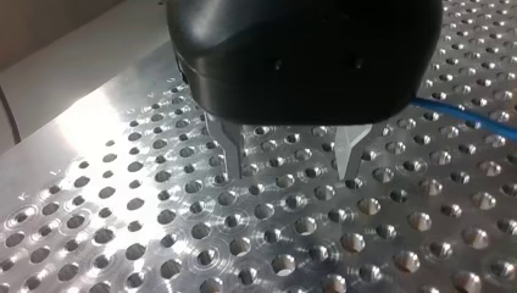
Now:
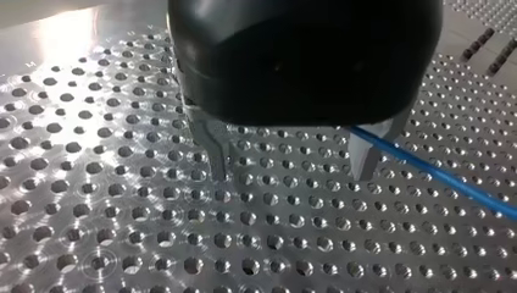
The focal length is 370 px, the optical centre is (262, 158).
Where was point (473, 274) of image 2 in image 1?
out of view
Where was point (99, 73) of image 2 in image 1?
[134, 150]
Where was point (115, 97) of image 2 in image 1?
[162, 169]
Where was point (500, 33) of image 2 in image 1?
out of view
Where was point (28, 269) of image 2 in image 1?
out of view
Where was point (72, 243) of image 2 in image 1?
out of view
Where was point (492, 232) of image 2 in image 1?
out of view
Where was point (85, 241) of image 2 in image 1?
out of view
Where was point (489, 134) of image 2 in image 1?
out of view
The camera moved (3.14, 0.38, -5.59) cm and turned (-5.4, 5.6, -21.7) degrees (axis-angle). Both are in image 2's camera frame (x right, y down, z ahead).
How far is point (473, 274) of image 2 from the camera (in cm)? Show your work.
Match in image 1: out of view, so can't triangulate
Estimated depth ~ 21.2 cm
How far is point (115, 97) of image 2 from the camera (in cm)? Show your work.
Match in image 1: (162, 169)
Lens distortion: small
Corrected for the turn = (162, 169) rotated by (5.4, -5.6, 21.7) degrees = (132, 88)
Parallax in x = 132 - 115 = 17 px
Pixels from centre = 132 - 262 = -130 px
Depth = (focal length * move right - pixels from centre * move ahead) / parallax = (370 * 3.14 - (-130) * (-5.59)) / 17 = (1161.8 - 726.7) / 17 = 435.1 / 17 = 25.6 cm
